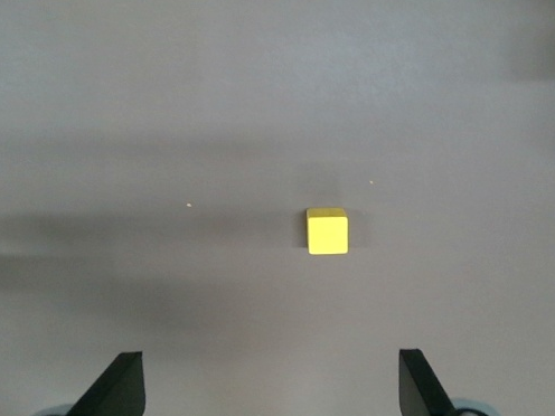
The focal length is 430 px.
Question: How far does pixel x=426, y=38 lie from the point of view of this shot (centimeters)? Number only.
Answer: 52.7

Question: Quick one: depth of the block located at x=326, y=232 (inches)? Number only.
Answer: 21.5

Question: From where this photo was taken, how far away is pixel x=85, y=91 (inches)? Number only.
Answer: 22.0

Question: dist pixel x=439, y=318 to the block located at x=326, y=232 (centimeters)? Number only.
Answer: 23.2

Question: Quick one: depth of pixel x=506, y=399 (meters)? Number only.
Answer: 0.655

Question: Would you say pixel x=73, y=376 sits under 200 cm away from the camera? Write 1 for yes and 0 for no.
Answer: 1

